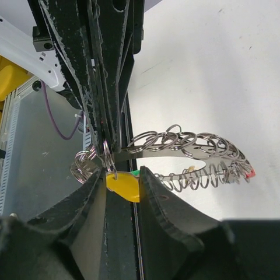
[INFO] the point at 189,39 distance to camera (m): 0.568
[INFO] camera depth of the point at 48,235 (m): 0.040
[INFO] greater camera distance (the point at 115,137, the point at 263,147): point at 263,147
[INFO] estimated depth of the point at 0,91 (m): 2.269
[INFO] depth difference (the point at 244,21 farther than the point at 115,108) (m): 0.361
